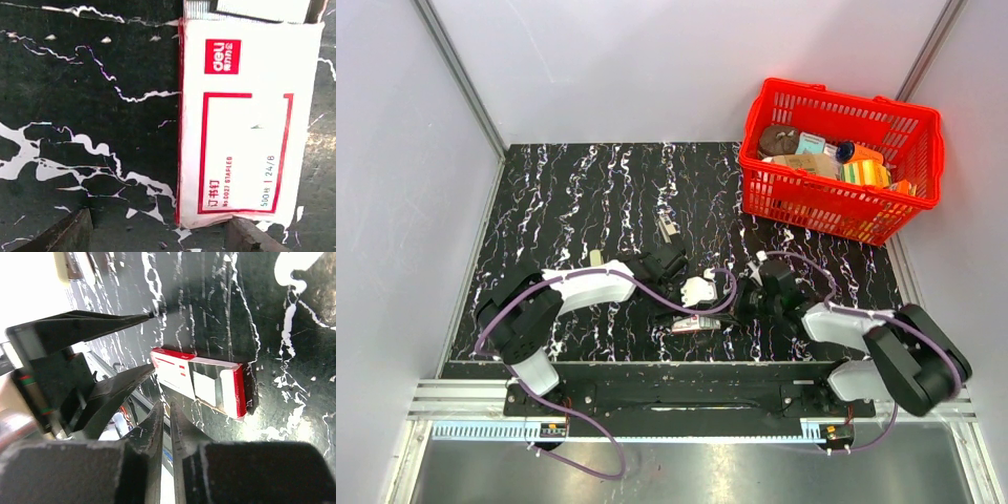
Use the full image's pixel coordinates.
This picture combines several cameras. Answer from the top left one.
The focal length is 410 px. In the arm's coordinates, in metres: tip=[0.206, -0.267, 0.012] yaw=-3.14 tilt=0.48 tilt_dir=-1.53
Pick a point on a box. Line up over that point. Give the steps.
Box: pixel (248, 122)
Going straight down, the gripper lands at: (155, 216)
Error right in the picture ~ 0.028 m
Error up in the picture ~ 0.041 m
Picture right, in the arm's axes = (cos(yaw), sin(yaw)) = (cos(-3.14), sin(-3.14)) = (-1.000, -0.002)
Picture up, in the arm's axes = (-sin(yaw), cos(yaw)) = (0.002, -1.000)
Move = error right * picture right + error up * picture up = 0.028 * (-1.000, -0.002) + 0.041 * (0.002, -1.000) = (-0.028, -0.041) m
New position = tip + move = (0.206, -0.267) + (-0.028, -0.041) = (0.178, -0.308) m
Distance to move = sqrt((-0.028)**2 + (-0.041)**2) = 0.050 m
Lined up to begin with (within 0.02 m)? 0.050 >= 0.02, so no
